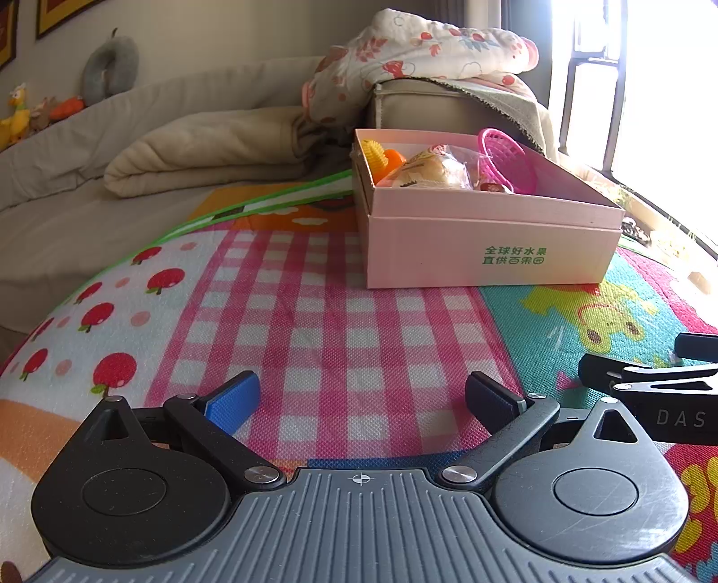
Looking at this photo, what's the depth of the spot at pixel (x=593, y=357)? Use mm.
140 millimeters
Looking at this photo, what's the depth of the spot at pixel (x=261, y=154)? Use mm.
536 millimeters
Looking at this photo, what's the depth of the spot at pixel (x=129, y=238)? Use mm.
462 millimeters
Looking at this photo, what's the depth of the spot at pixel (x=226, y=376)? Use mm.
155 millimeters
